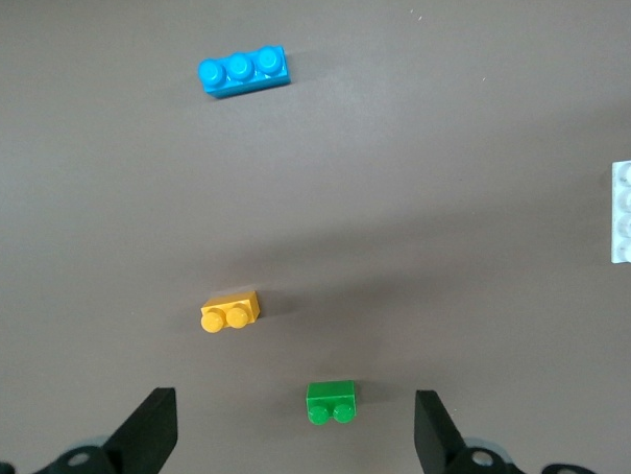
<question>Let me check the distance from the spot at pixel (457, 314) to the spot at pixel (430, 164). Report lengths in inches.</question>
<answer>It comes to 7.9 inches.</answer>
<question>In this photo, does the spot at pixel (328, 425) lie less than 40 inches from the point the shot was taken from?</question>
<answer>yes</answer>
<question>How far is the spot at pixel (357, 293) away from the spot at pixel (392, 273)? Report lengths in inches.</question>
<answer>Somewhere around 2.1 inches.</answer>
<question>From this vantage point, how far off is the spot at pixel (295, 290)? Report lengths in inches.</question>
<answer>20.8 inches from the camera.</answer>
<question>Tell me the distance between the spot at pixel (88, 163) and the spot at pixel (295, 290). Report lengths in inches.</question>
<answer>Approximately 12.1 inches.</answer>
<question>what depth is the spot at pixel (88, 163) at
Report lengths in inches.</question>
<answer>About 20.1 inches from the camera.</answer>
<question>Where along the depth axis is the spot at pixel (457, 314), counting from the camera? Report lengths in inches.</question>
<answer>It's roughly 20.8 inches from the lens.</answer>
